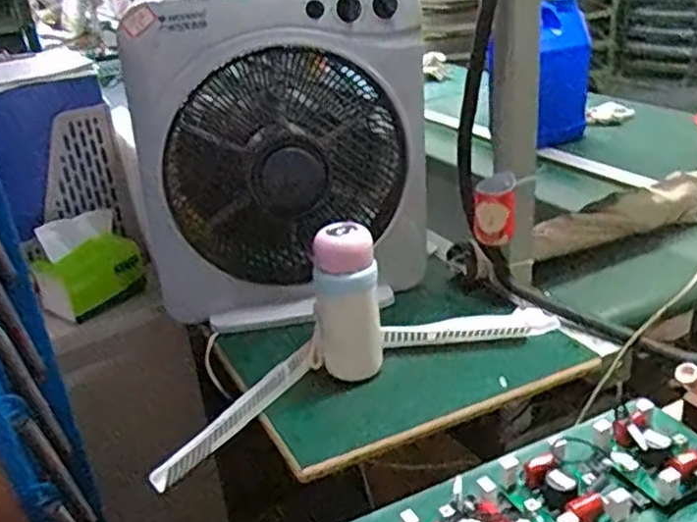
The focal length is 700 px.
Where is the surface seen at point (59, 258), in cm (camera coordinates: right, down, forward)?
(-44.6, -0.4, 106.6)

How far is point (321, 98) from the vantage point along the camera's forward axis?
0.987 meters

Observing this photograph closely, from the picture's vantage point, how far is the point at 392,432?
740 millimetres

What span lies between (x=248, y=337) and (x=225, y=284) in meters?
0.113

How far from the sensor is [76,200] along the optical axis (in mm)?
1145

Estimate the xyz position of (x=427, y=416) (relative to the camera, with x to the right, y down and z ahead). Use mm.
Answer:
(84, 166, 758)

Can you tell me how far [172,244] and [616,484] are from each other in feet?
2.196

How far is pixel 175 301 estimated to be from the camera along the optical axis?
1.074 metres

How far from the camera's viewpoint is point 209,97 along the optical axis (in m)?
0.939

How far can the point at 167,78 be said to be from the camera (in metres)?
0.835

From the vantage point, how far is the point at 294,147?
90.4 cm

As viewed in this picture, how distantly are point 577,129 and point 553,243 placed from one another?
70.1 centimetres

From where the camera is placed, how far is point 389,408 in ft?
2.552

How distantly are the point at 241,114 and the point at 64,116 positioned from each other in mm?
301

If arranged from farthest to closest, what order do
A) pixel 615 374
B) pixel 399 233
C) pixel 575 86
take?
pixel 575 86, pixel 399 233, pixel 615 374

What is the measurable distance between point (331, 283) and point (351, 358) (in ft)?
0.352

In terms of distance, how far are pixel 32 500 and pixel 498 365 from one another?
0.575 metres

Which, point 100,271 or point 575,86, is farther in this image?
point 575,86

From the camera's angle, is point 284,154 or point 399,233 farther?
point 399,233

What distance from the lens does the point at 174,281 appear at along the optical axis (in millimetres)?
1054

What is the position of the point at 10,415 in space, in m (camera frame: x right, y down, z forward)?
(-0.364, 0.166, 0.745)

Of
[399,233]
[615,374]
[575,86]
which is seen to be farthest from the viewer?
[575,86]
